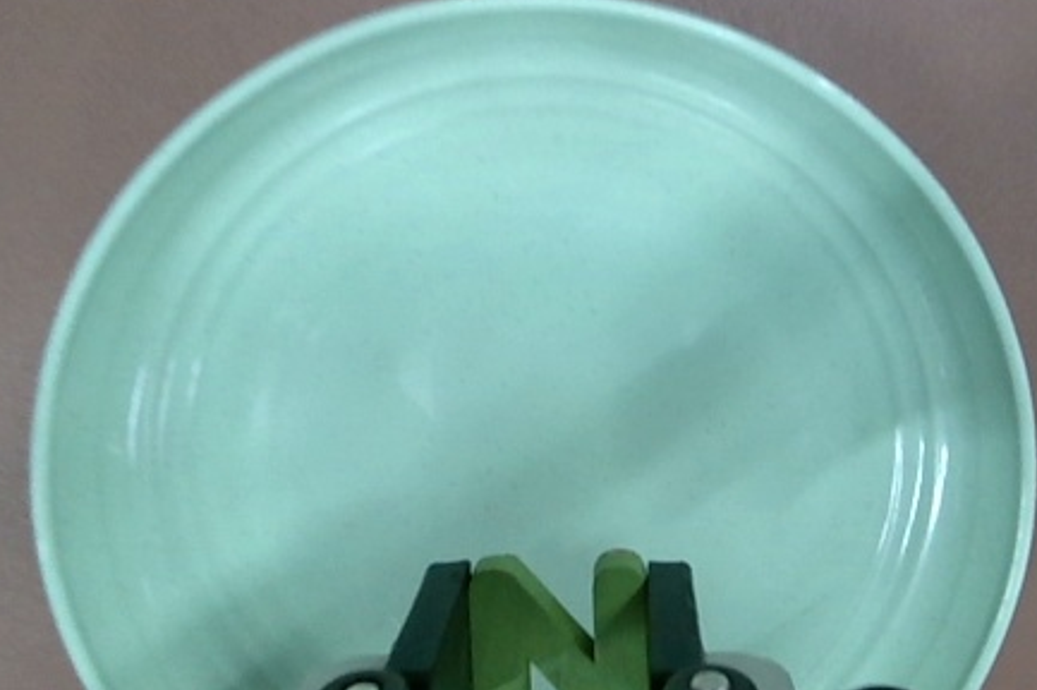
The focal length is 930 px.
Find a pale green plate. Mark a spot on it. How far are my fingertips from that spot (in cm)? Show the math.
Where the fingertips would meet: at (557, 612), depth ≈ 16.4 cm
Pale green plate: at (547, 276), depth ≈ 19.8 cm
Ahead = object depth − fingertip depth = 19.8 − 16.4 = 3.4 cm
Right of the fingertips ≈ -0.4 cm
Down from the fingertips ≈ -5.9 cm
Distance = √(ahead² + right² + down²) = √(3.4² + (-0.4)² + (-5.9)²) = 6.8 cm
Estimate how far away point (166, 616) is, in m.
0.20
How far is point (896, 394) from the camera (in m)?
0.20
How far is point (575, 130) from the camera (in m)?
0.19
